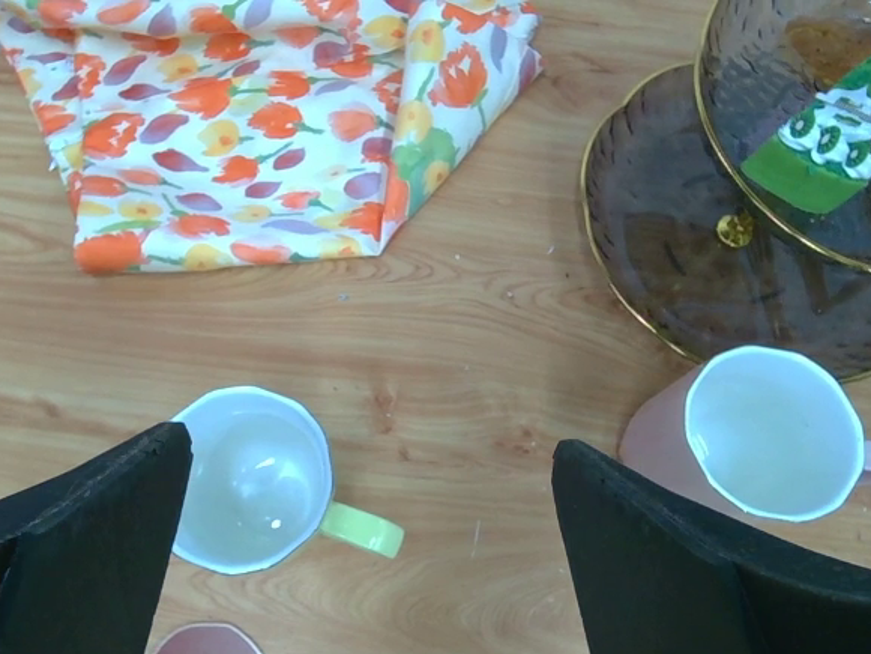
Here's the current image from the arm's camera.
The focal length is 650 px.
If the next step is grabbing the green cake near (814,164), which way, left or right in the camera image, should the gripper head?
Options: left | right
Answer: right
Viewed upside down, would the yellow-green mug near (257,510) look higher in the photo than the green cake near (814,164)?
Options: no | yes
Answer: yes
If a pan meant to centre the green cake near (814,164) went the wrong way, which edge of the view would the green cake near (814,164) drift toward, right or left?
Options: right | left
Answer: right
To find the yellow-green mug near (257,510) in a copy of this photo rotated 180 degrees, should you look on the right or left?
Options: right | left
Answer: right
